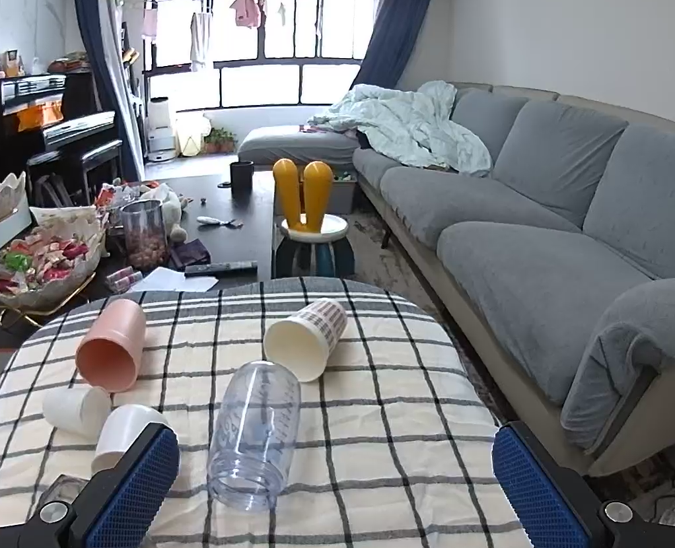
Q: Point to a pink cup.
A: (111,345)
Q: What distance is the grey sofa near (593,230) from the camera at, in m? Tell me briefly.
A: 1.24 metres.
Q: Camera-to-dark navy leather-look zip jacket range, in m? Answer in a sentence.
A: No dark navy leather-look zip jacket in view, so I can't say.
